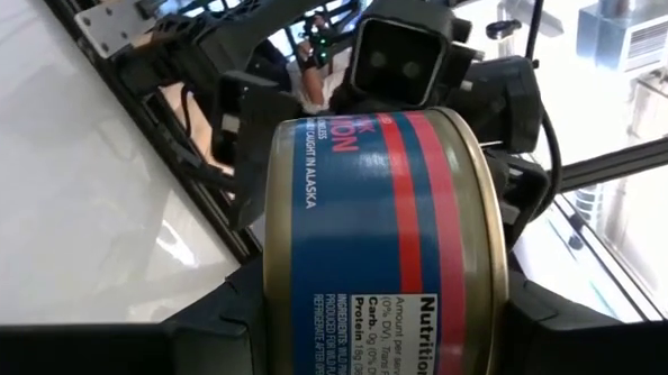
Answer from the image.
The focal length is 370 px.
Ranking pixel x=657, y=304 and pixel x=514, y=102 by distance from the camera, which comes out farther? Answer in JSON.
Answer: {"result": "pixel x=657, y=304"}
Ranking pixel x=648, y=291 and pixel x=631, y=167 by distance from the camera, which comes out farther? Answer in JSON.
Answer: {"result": "pixel x=648, y=291"}
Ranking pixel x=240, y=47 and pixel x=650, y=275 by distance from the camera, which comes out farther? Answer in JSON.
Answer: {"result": "pixel x=650, y=275"}
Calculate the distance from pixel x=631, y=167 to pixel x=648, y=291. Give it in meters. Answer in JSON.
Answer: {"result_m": 3.26}
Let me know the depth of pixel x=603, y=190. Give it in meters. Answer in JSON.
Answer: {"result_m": 3.13}
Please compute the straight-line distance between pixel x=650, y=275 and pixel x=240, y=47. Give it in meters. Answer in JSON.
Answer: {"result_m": 3.75}
